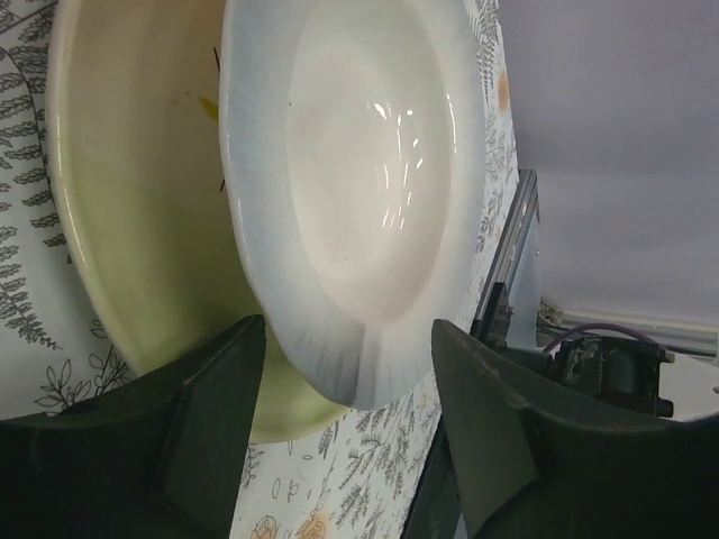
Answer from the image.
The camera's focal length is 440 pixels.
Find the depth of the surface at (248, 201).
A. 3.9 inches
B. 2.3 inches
A. 3.9 inches
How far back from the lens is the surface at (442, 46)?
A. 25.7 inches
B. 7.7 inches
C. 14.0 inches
B. 7.7 inches
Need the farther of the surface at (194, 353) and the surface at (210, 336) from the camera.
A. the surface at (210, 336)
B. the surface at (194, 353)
A. the surface at (210, 336)
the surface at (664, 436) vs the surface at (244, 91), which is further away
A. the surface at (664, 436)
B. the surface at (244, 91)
B. the surface at (244, 91)
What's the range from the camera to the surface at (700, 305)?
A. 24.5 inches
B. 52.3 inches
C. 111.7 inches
A. 24.5 inches
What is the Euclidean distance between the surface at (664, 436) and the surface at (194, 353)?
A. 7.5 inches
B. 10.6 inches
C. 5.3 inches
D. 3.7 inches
D. 3.7 inches
